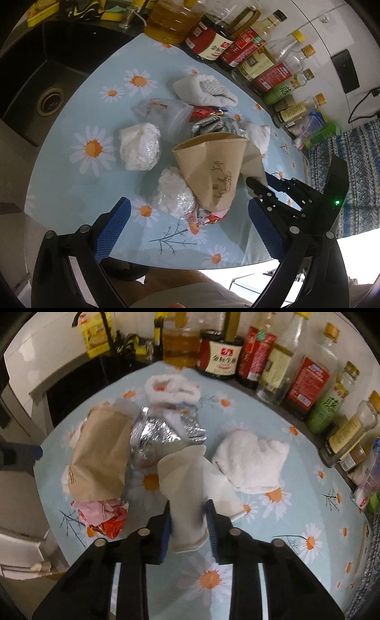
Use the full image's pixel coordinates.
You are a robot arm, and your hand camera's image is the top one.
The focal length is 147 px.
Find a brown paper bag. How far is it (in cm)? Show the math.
Location: (211, 166)
Endpoints: (197, 199), (213, 132)
Size in pixels = sqrt((213 - 197)^2 + (199 - 132)^2) = 69 px
Actual size ≈ 7.5 cm
Distance from the camera = focal length * actual size / size in pixels = 147 * 7.5 / 69 = 16.0 cm
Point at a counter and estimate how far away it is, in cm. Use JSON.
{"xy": [71, 190], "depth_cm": 13.0}
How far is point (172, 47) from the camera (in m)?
0.276
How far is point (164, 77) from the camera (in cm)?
23.9
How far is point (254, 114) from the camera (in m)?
0.360
